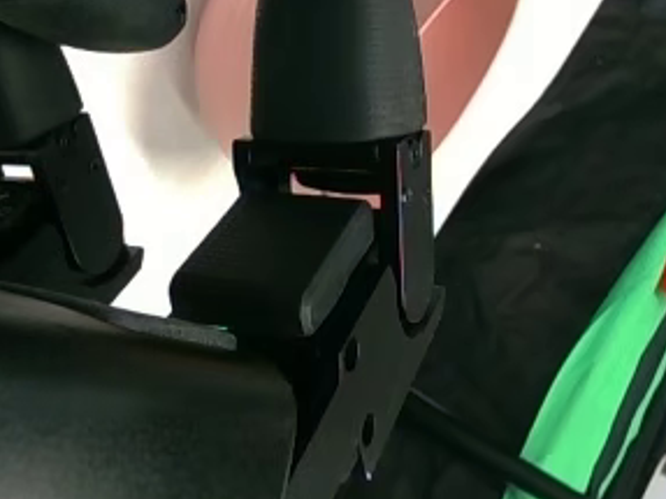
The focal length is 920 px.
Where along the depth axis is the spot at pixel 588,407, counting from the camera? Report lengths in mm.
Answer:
about 914 millimetres
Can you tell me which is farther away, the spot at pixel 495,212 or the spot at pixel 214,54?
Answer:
the spot at pixel 495,212
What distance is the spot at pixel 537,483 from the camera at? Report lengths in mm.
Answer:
about 829 millimetres
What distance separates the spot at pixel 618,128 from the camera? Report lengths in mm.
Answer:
about 963 millimetres
